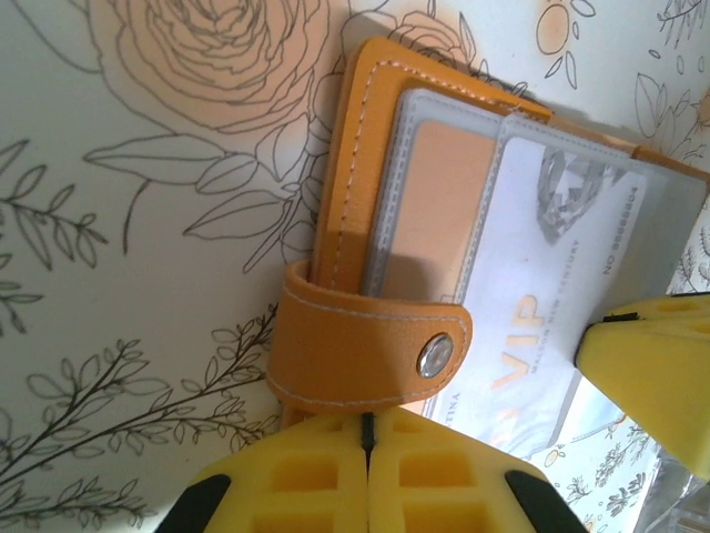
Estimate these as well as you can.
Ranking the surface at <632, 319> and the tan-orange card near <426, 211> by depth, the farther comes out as the surface at <632, 319>.
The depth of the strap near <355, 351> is 0.074 m.
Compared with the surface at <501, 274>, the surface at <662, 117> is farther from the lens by 0.042 m.
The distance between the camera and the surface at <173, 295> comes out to 0.073 m.
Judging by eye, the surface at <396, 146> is 0.080 m from the camera.
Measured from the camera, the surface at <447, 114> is 0.083 m away.
